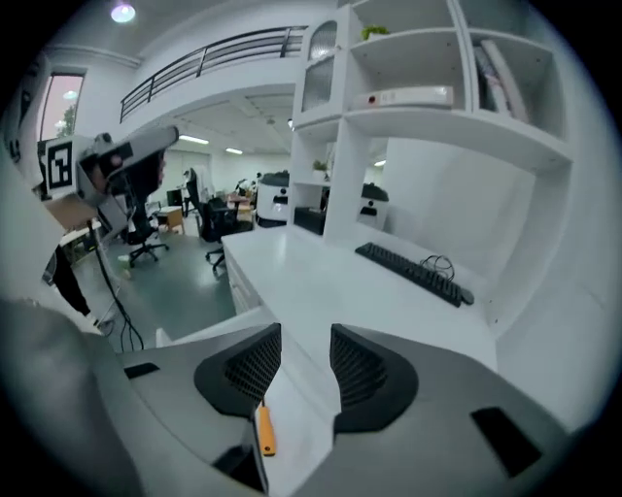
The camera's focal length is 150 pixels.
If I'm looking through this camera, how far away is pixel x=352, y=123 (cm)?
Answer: 45.0 cm.
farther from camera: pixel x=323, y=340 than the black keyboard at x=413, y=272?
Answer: No.
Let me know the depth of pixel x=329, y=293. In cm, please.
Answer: 36.4 cm.
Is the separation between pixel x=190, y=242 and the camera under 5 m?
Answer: Yes.
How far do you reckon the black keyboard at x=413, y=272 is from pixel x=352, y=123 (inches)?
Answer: 24.0 in.
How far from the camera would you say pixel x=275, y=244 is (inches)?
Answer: 23.4 in.
